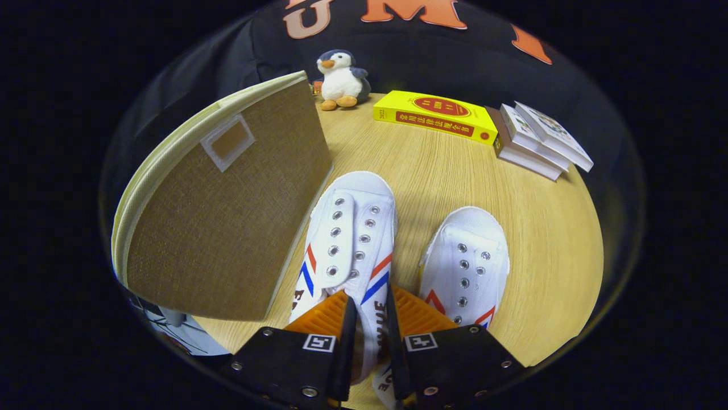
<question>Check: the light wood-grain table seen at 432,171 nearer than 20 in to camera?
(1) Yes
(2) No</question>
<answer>1</answer>
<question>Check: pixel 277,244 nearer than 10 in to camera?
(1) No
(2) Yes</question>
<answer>2</answer>
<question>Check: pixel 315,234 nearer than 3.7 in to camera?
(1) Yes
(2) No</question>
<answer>2</answer>
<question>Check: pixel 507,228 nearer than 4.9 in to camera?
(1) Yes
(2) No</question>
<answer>2</answer>
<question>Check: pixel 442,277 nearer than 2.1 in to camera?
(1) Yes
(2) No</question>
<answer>2</answer>
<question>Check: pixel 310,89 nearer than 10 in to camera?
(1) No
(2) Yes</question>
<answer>2</answer>
